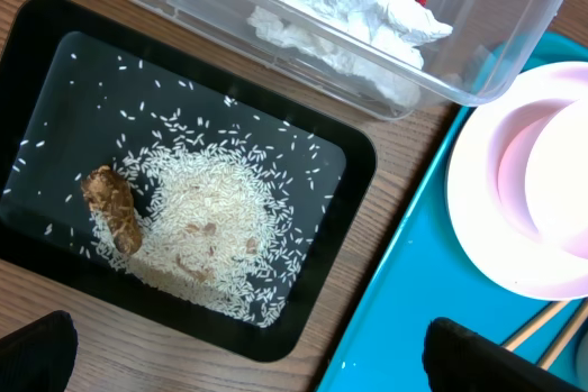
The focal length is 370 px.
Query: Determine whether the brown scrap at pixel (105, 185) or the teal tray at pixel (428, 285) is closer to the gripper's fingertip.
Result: The brown scrap
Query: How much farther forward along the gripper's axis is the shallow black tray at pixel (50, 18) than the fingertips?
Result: About 22.1 centimetres
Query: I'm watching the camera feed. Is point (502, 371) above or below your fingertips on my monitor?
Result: Below
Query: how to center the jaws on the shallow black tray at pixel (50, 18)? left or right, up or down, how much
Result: Left 14.5 centimetres, then up 7.7 centimetres
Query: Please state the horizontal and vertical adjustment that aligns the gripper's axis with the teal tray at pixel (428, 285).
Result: Right 15.1 centimetres, then down 12.7 centimetres
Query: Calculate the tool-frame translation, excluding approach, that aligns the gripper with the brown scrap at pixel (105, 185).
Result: Left 10.8 centimetres, then down 3.5 centimetres
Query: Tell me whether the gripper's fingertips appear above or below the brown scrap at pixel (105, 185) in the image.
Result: Below
